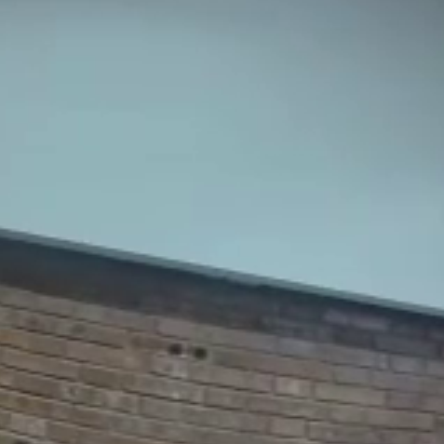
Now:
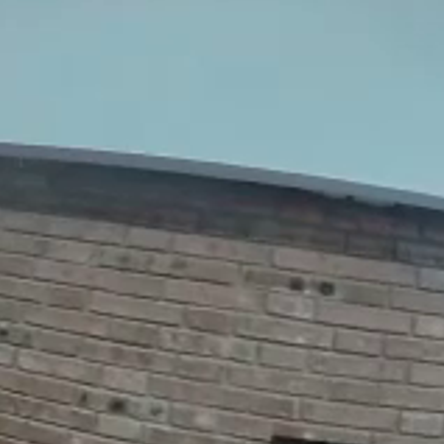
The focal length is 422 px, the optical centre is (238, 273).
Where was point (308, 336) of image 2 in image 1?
[183, 392]
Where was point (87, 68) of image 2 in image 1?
[11, 158]
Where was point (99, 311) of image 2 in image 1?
[9, 365]
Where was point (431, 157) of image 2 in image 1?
[286, 248]
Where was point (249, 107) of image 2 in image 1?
[140, 202]
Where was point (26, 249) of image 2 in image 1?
out of view
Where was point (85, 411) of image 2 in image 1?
out of view
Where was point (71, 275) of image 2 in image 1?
out of view
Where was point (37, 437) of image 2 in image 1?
out of view
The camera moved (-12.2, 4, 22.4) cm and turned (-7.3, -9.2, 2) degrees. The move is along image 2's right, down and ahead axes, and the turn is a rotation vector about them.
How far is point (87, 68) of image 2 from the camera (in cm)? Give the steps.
In image 1: (11, 158)
Lens distortion: too large to triangulate
Depth ≈ 94.5 cm
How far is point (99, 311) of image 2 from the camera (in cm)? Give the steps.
In image 1: (9, 365)
Lens distortion: too large to triangulate
Depth ≈ 101.0 cm
